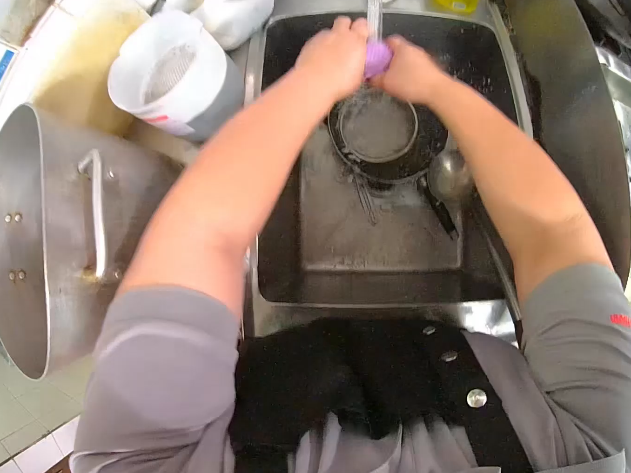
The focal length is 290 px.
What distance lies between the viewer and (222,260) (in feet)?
0.68

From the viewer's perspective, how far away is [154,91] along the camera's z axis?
1.061ft

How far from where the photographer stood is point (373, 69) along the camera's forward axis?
33.2cm

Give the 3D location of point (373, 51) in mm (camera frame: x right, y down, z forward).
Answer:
(75, -249, 319)

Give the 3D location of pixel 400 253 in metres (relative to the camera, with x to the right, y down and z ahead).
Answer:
(0.209, 0.043, 0.684)

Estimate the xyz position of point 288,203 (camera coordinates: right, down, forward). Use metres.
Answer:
(-0.066, -0.080, 0.702)

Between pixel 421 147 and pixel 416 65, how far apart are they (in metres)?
0.32

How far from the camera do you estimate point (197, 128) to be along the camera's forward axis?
0.36 m

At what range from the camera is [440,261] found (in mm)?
669

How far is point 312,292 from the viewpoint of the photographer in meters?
0.69

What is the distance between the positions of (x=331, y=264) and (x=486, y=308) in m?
0.39

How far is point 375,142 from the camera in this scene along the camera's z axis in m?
0.59

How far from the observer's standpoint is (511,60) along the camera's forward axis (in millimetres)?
349

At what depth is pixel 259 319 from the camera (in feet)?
1.40
